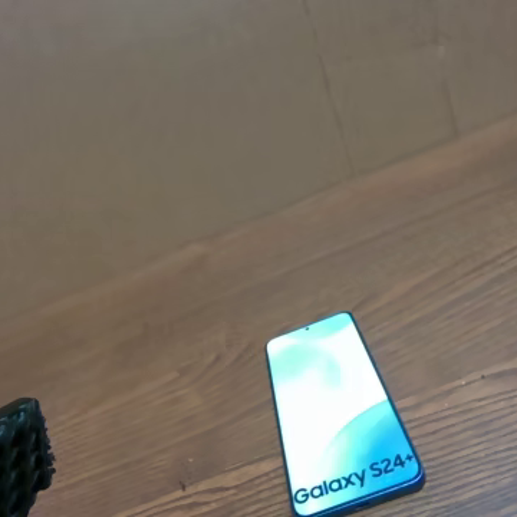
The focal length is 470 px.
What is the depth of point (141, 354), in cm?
45.1
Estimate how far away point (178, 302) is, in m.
0.51
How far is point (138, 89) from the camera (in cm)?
54.9
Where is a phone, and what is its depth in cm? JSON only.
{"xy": [352, 464], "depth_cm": 26.2}
